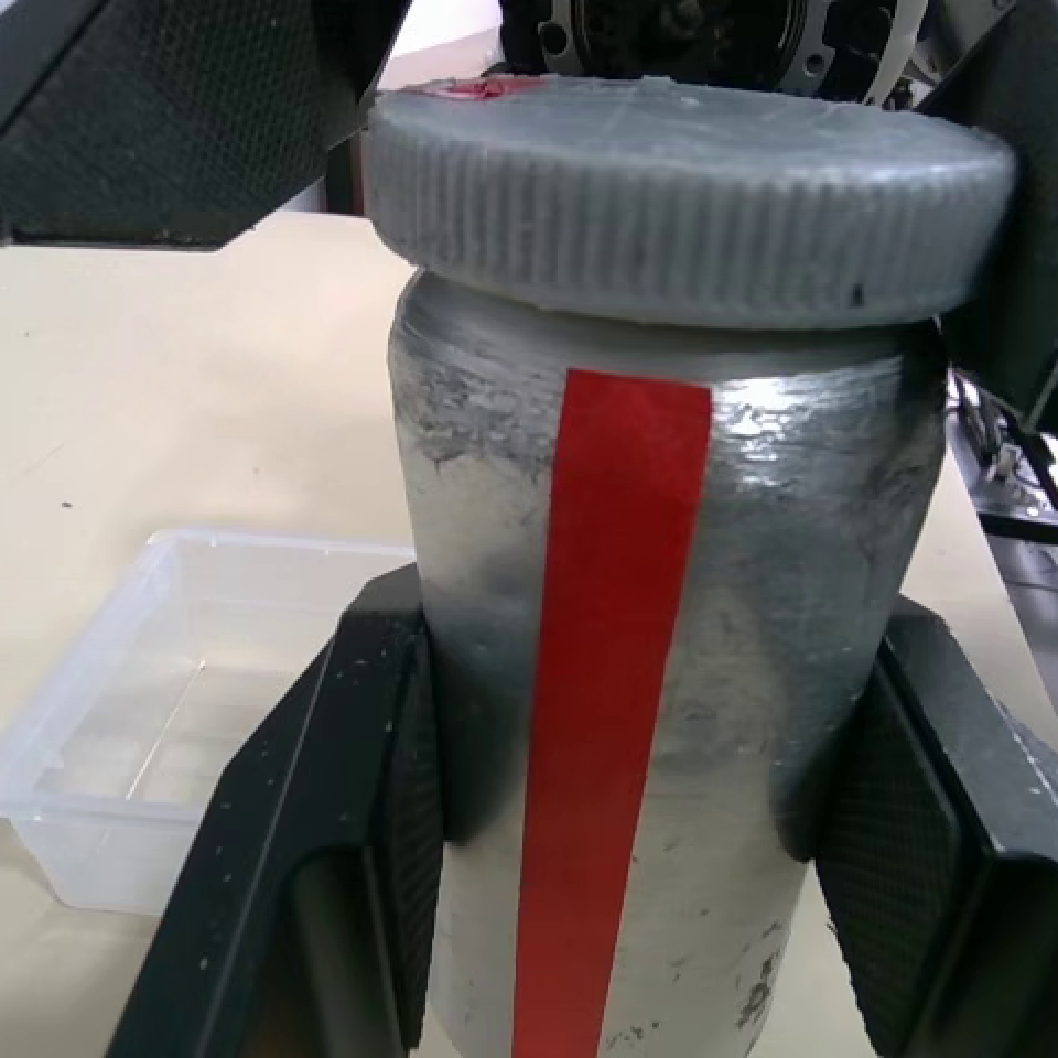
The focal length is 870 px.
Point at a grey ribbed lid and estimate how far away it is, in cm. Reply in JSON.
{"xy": [653, 199], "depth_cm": 5.2}
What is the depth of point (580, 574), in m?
0.061
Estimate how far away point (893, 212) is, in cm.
5.4
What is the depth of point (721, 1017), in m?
0.090
